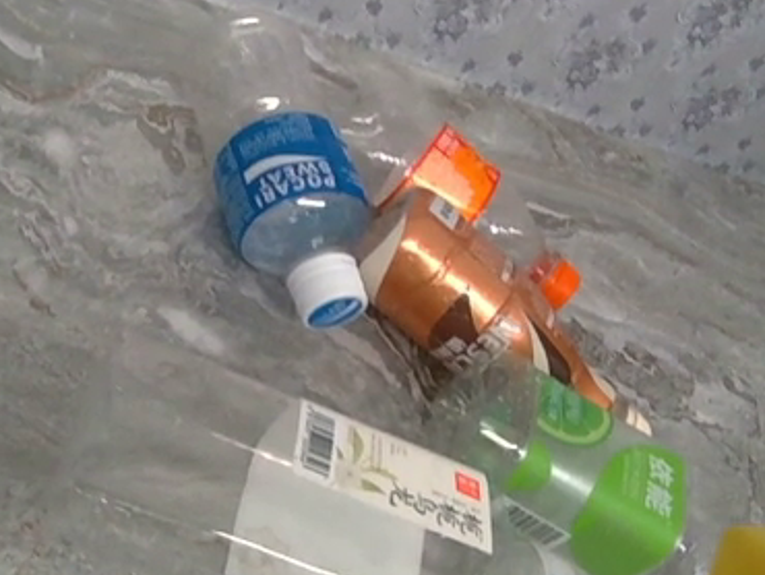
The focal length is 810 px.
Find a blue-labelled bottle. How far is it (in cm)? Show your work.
Pixel: (292, 199)
Opposite edges: (219, 195), (348, 152)
Span in the image = sqrt((348 - 219)^2 + (195 - 152)^2) = 136 px
Physical span ≈ 6.1 cm
Distance = focal length * physical span / span in the image = 810 * 6.1 / 136 = 36.3 cm
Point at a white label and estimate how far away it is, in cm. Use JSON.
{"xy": [393, 474], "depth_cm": 28.6}
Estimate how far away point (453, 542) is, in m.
0.282
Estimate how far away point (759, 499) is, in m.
0.435
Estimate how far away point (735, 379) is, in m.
0.490
